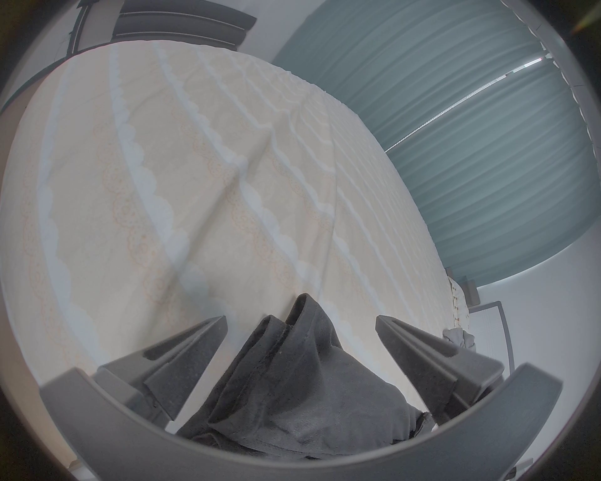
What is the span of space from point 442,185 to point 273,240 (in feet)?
5.265

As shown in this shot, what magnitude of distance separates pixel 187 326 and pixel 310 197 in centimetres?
17.1

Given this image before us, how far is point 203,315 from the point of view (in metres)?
0.085

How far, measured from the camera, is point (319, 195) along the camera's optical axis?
8.05 inches

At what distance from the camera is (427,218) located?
4.120 ft

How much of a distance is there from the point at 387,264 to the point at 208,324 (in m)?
0.287

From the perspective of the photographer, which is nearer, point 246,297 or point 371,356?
point 246,297

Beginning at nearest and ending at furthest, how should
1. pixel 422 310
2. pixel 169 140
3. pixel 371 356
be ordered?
pixel 169 140 < pixel 371 356 < pixel 422 310

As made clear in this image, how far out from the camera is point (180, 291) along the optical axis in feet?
0.269

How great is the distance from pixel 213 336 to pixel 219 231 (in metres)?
0.070

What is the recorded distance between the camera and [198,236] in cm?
9.6

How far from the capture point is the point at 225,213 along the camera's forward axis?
11.8 centimetres

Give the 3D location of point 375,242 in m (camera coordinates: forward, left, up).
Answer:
(0.269, -0.131, -0.003)

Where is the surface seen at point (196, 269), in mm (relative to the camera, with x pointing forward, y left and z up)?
(92, 66, -18)

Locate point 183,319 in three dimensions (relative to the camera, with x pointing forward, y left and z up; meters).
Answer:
(0.077, 0.068, -0.046)

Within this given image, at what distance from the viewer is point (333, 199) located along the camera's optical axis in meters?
0.211

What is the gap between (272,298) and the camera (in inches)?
4.70

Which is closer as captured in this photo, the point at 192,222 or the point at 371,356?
the point at 192,222

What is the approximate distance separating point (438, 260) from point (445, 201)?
24.12 inches

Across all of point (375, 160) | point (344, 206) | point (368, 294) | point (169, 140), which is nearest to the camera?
point (169, 140)

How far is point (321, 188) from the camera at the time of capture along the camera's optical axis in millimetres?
214

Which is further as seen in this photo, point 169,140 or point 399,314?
point 399,314

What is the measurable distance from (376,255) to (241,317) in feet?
0.756
